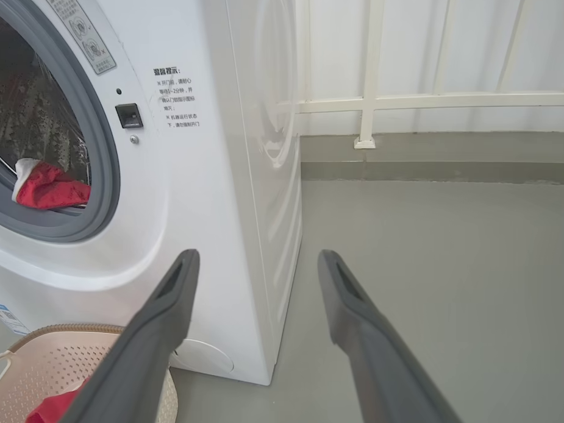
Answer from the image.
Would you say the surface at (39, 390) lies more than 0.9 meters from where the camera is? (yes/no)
No
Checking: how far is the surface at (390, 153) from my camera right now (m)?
0.928
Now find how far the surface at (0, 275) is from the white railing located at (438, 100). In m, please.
1.111
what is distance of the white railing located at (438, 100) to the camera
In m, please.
0.903
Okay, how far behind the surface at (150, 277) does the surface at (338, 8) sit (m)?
0.426
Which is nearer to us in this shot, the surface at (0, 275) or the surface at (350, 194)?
surface at (0, 275)
